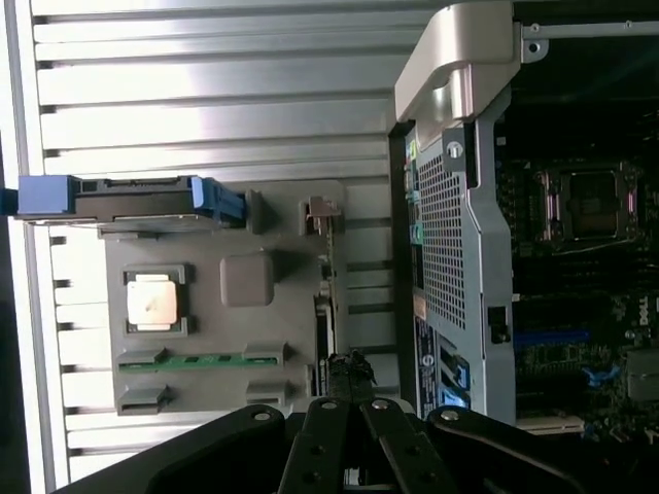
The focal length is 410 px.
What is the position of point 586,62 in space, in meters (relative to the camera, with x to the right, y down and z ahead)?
(0.167, -0.123, 0.260)

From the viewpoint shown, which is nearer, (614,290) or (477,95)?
(477,95)

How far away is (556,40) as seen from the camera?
0.212 meters

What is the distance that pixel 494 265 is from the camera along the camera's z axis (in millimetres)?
211

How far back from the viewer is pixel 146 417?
38.0cm

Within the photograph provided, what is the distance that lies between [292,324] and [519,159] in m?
0.253

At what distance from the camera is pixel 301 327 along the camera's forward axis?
37.5 centimetres

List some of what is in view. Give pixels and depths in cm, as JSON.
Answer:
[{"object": "gpu", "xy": [327, 298], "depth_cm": 30.8}]

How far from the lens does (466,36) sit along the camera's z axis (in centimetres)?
20.7

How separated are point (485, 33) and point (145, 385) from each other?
14.97 inches

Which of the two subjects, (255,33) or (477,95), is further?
(255,33)

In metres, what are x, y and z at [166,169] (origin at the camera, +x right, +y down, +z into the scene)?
(-0.150, -0.076, 0.372)

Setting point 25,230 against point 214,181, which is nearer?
point 214,181

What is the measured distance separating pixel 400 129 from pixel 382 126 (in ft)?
0.132

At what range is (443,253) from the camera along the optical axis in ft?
0.897

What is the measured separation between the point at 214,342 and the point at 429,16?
36.0 cm

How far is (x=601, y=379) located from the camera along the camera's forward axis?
35.6 cm

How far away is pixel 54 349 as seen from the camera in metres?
0.375
